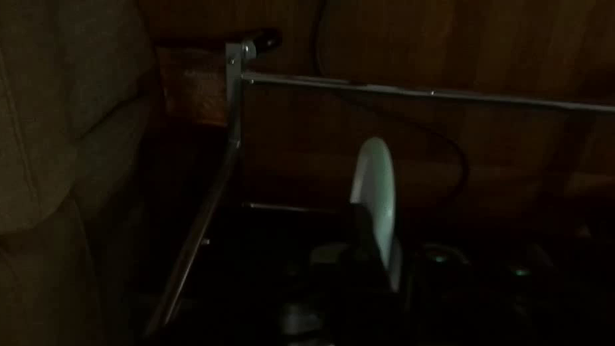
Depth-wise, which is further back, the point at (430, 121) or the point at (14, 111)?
point at (430, 121)
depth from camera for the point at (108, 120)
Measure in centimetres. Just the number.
69.7
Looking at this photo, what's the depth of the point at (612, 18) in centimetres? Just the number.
76.0
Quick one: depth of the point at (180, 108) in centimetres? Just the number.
87.8
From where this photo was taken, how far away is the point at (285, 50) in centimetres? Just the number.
81.2
